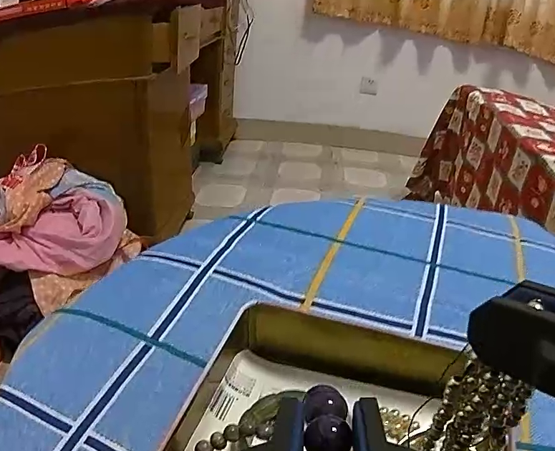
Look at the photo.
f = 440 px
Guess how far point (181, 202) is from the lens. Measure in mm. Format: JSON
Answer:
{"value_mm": 1470}
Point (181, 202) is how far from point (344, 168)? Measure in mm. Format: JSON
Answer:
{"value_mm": 910}
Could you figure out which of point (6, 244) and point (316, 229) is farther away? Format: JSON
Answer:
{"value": "point (6, 244)"}
